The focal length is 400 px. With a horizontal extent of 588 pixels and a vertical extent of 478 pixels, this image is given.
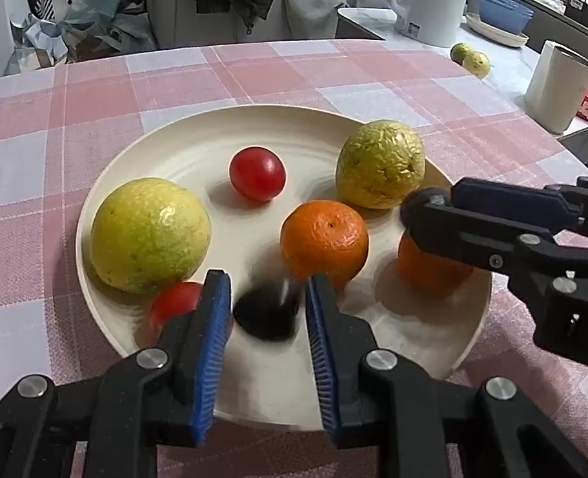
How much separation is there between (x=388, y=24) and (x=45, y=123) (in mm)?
784

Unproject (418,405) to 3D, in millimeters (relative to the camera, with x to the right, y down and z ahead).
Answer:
(25, 33, 71)

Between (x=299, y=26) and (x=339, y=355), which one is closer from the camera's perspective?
(x=339, y=355)

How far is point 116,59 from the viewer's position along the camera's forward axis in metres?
0.330

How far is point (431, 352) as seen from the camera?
16.1cm

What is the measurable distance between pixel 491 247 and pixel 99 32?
4.877 feet

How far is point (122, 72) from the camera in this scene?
311mm

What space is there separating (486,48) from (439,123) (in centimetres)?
70.8

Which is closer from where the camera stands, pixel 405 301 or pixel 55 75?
pixel 405 301

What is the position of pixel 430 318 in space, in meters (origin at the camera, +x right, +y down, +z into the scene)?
(0.065, 0.039, 0.179)

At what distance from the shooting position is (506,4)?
81.2cm

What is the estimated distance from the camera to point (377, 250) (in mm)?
207

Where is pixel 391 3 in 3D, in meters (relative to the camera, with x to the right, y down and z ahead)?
(0.210, -0.474, 0.696)

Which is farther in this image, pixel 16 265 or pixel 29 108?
pixel 29 108

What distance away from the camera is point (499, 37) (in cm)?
86.0

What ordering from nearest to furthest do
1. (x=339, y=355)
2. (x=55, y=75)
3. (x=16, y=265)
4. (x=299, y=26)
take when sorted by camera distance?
1. (x=339, y=355)
2. (x=16, y=265)
3. (x=55, y=75)
4. (x=299, y=26)

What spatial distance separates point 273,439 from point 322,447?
19 millimetres

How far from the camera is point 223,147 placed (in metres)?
0.237

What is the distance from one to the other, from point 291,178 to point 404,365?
16.6 cm

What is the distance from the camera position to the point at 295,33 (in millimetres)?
1063

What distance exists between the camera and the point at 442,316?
0.177 metres

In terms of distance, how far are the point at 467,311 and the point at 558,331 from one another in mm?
84

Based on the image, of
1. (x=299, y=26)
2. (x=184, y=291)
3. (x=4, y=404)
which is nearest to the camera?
(x=4, y=404)
